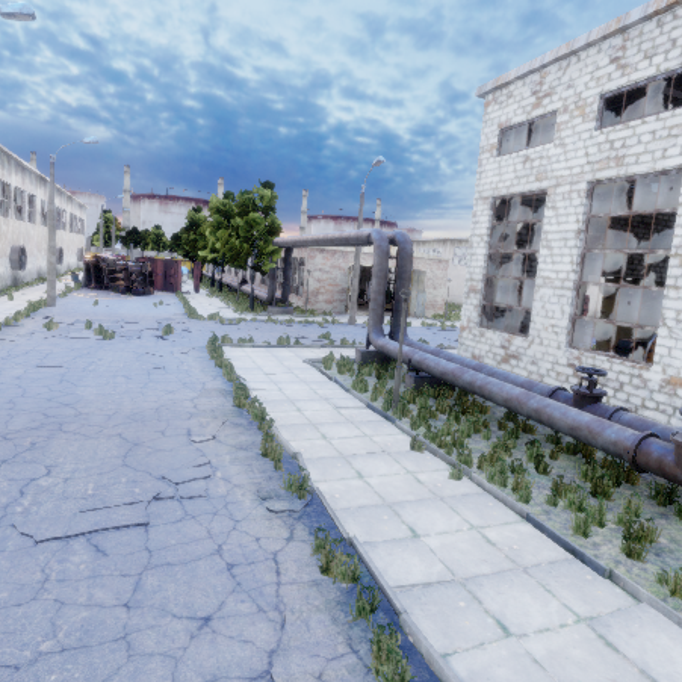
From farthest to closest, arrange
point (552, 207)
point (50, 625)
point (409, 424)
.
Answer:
point (552, 207), point (409, 424), point (50, 625)

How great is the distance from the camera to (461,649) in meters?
5.13

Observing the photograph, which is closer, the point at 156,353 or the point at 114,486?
the point at 114,486

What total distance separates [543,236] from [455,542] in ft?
40.5

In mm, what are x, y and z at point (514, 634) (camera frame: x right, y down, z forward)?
(1891, 3186, 5408)

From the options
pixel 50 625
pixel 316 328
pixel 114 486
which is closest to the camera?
pixel 50 625

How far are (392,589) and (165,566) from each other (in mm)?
2792

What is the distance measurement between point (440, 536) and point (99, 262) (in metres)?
43.2

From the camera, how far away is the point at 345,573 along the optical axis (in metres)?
5.98

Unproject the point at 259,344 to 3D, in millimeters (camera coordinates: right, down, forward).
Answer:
(-3592, 109, 21217)

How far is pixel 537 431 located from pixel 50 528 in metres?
10.8

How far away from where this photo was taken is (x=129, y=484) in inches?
314

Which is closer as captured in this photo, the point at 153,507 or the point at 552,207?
the point at 153,507

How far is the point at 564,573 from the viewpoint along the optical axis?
6589mm

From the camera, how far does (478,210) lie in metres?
19.5

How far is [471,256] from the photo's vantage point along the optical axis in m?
20.0

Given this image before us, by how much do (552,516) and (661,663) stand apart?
303 cm

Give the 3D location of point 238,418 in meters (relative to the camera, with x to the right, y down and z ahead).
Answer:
(-2.48, 1.85, 11.70)

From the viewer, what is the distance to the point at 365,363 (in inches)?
753

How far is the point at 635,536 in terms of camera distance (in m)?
7.44

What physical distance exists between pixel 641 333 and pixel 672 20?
54.6ft

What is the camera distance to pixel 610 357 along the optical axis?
46.5 ft

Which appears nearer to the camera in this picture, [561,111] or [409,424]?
[409,424]
